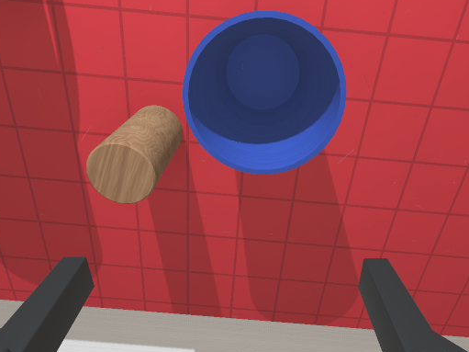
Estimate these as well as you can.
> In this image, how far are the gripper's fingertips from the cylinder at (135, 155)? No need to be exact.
about 10 cm
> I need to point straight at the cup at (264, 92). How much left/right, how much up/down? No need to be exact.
2 cm to the right, 3 cm up
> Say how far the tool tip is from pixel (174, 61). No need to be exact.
about 18 cm
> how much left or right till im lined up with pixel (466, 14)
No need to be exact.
16 cm to the right
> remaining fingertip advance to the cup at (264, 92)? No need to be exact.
about 16 cm
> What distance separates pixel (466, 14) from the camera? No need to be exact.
about 23 cm
